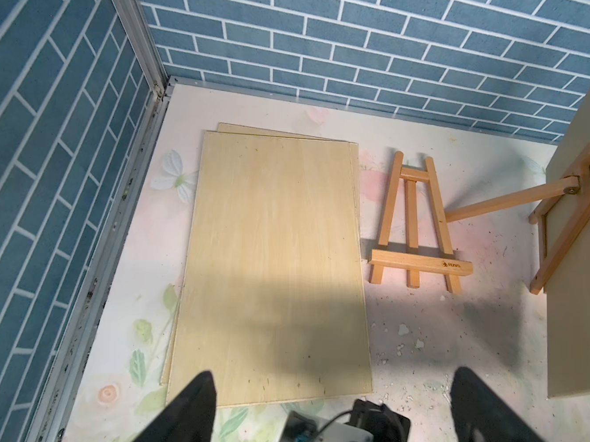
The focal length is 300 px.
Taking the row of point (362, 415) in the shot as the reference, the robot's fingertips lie above it.
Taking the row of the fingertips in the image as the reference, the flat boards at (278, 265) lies above it.
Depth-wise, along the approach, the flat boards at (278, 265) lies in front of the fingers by 35.6 cm.
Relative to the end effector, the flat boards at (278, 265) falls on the left.
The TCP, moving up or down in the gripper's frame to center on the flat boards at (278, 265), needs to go 23.5 cm down.
